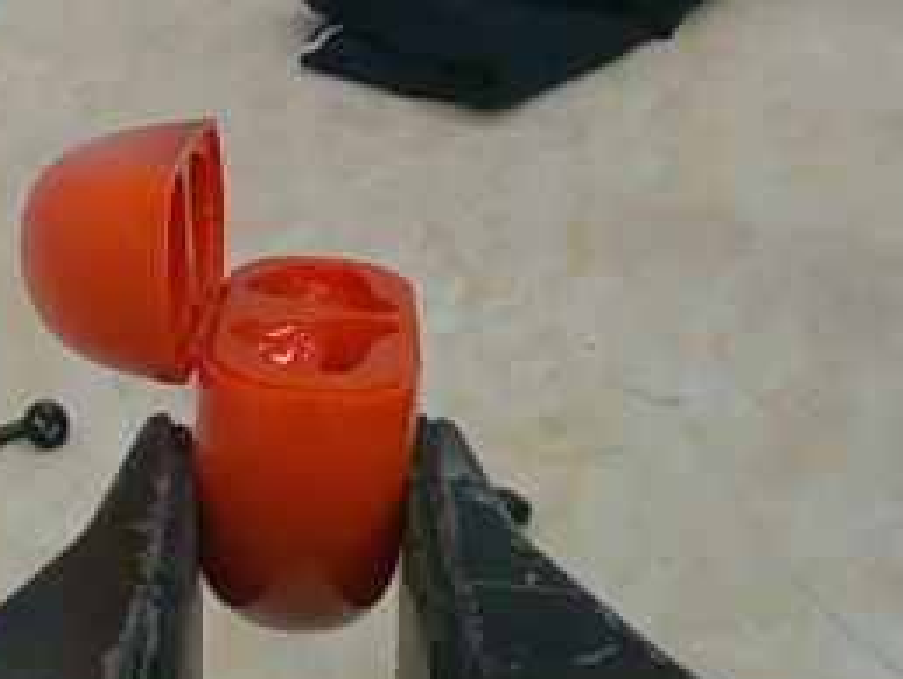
Planning a pinch grasp on the lid at pixel (127, 215): how wide is it?
20 mm
Estimate the true distance between the red-orange charging case at pixel (299, 348) and the lid at pixel (127, 215).
20 mm
